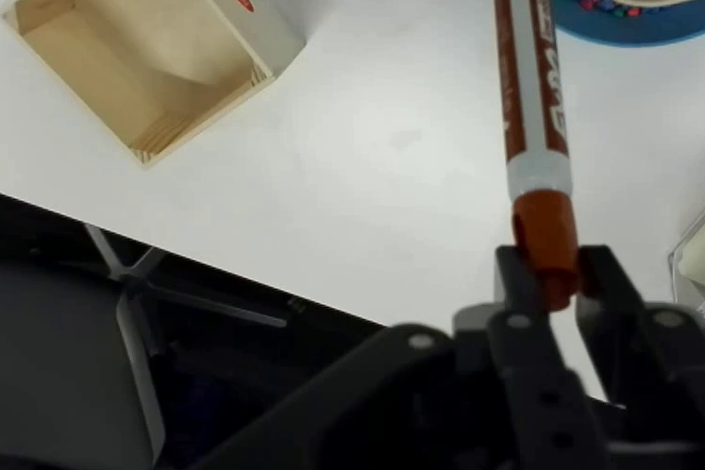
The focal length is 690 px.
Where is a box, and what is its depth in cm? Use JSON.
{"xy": [151, 18], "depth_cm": 48.9}
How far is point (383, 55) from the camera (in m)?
0.482
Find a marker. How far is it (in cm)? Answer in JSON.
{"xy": [532, 84], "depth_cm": 18.6}
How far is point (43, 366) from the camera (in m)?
1.051
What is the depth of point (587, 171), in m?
0.506
